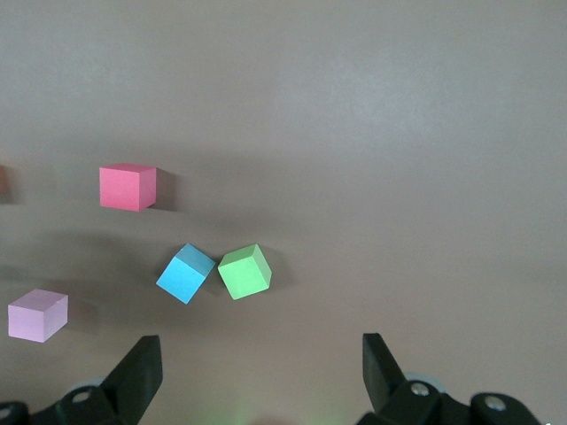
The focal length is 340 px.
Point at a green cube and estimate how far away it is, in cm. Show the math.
Location: (244, 270)
Edge pixels: (237, 250), (253, 293)
Size in the image = sqrt((253 - 237)**2 + (293 - 250)**2) = 46 px
True size ~ 7.5 cm
Depth = focal length * true size / size in the image = 340 * 7.5 / 46 = 55.4 cm
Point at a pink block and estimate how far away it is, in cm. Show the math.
Location: (38, 314)
Edge pixels: (38, 289), (38, 341)
Size in the image = 341 - 289 = 52 px
True size ~ 9.1 cm
Depth = focal length * true size / size in the image = 340 * 9.1 / 52 = 59.5 cm
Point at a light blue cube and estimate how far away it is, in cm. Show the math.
Location: (190, 267)
Edge pixels: (171, 294), (201, 251)
Size in the image = sqrt((201 - 171)**2 + (294 - 251)**2) = 52 px
True size ~ 8.2 cm
Depth = focal length * true size / size in the image = 340 * 8.2 / 52 = 53.6 cm
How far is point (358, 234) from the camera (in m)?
0.558
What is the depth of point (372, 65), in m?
0.494
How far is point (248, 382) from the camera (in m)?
0.642
